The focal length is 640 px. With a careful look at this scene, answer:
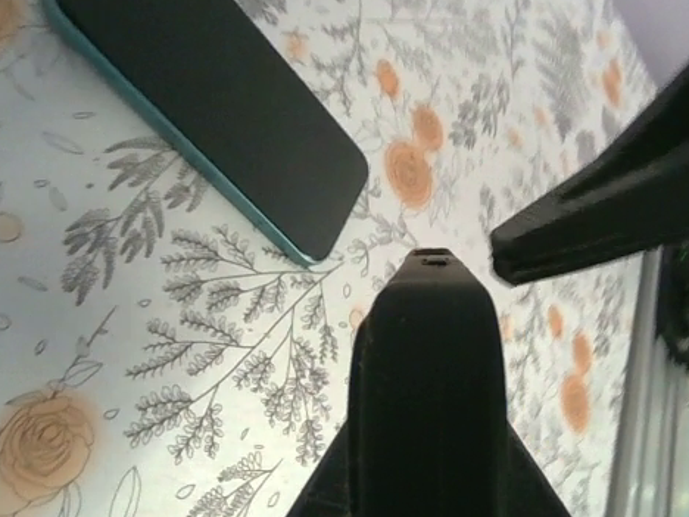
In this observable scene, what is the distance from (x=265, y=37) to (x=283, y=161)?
0.065 m

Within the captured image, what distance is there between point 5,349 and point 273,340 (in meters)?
0.096

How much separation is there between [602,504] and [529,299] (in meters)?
0.148

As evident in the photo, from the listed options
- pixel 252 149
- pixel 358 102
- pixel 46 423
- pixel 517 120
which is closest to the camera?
pixel 46 423

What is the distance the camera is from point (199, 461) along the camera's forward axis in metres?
0.229

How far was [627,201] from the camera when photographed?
104 millimetres

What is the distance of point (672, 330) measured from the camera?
560mm

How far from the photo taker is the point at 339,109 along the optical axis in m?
0.321

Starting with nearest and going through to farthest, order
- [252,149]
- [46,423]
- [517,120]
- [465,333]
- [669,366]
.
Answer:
[465,333] → [46,423] → [252,149] → [517,120] → [669,366]

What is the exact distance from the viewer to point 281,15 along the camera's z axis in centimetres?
30.5

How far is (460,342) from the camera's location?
60 mm

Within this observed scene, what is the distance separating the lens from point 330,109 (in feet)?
1.037

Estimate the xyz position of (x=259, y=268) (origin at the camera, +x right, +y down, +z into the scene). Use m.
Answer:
(-0.033, 0.004, 0.265)

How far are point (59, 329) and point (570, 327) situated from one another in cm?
34.5

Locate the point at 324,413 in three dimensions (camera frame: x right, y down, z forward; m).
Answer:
(-0.007, 0.064, 0.272)

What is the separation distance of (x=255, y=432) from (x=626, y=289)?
0.402m

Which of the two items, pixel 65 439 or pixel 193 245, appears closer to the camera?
pixel 65 439

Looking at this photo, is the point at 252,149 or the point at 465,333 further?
the point at 252,149

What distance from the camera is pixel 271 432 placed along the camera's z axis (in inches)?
9.93

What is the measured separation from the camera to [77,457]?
202 millimetres

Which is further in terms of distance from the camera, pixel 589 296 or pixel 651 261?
pixel 651 261

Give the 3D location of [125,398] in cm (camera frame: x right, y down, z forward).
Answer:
(-6.9, 4.5, 21.6)

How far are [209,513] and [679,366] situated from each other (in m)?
0.498
